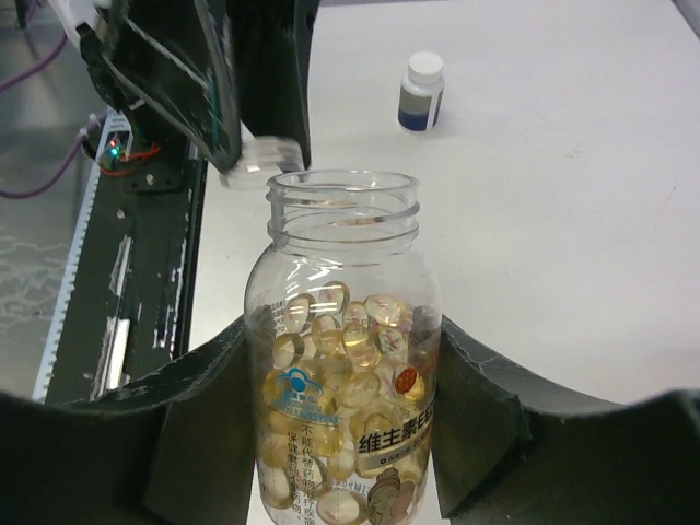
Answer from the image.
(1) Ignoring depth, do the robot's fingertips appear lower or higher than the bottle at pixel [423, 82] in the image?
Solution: Lower
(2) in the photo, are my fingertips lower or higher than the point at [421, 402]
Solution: Higher
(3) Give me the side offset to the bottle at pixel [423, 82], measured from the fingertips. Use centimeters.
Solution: Right by 9 cm
